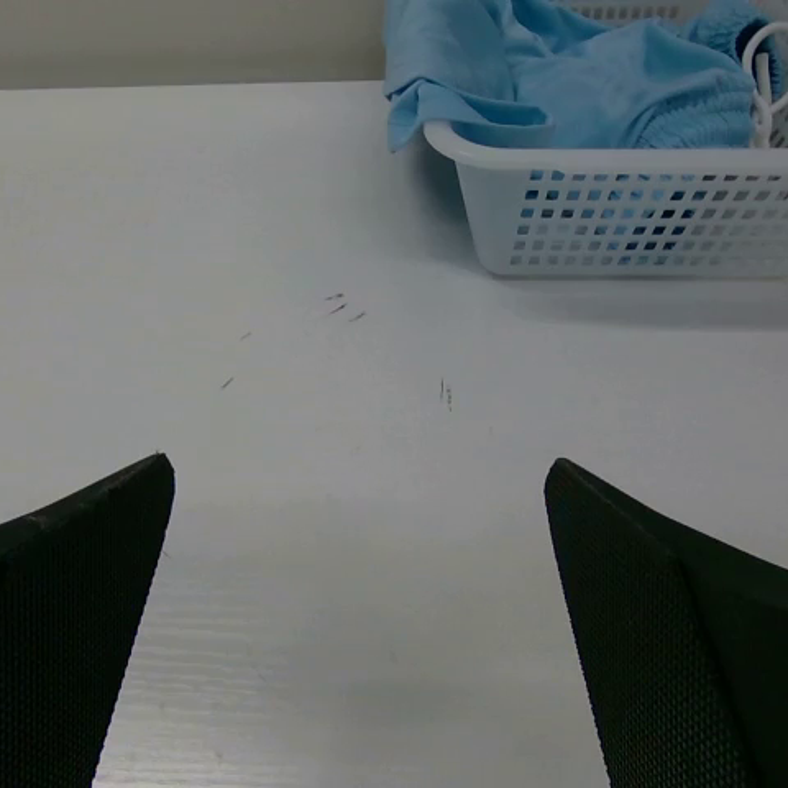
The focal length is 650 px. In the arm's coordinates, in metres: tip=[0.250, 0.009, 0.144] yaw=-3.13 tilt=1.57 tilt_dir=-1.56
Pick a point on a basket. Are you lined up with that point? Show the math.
Basket: at (662, 204)
Spot straight below the gripper: (386, 660)
Gap right in the picture ≈ 0.144 m
Gap up in the picture ≈ 0.204 m
Picture right, in the arm's axes = (cos(yaw), sin(yaw)) = (cos(-3.13), sin(-3.13)) = (-1.000, -0.012)
Picture up, in the arm's axes = (-sin(yaw), cos(yaw)) = (0.012, -1.000)
Move = gap right × picture right + gap up × picture up = 0.144 × (-1.000, -0.012) + 0.204 × (0.012, -1.000) = (-0.142, -0.206) m
Target = tip + move = (0.250, 0.009) + (-0.142, -0.206) = (0.108, -0.197) m
Distance to move = √((-0.142)² + (-0.206)²) = 0.250 m
Lined up (within 0.02 m)? 0.250 ≥ 0.02, so no
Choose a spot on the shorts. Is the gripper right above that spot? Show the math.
Shorts: at (583, 74)
Spot straight below the gripper: (386, 660)
Gap right in the picture ≈ 0.139 m
Gap up in the picture ≈ 0.378 m
Picture right, in the arm's axes = (cos(yaw), sin(yaw)) = (cos(-3.13), sin(-3.13)) = (-1.000, -0.012)
Picture up, in the arm's axes = (-sin(yaw), cos(yaw)) = (0.012, -1.000)
Move = gap right × picture right + gap up × picture up = 0.139 × (-1.000, -0.012) + 0.378 × (0.012, -1.000) = (-0.134, -0.380) m
Target = tip + move = (0.250, 0.009) + (-0.134, -0.380) = (0.116, -0.371) m
Distance to move = √((-0.134)² + (-0.380)²) = 0.403 m
Lined up (within 0.02 m)? 0.403 ≥ 0.02, so no
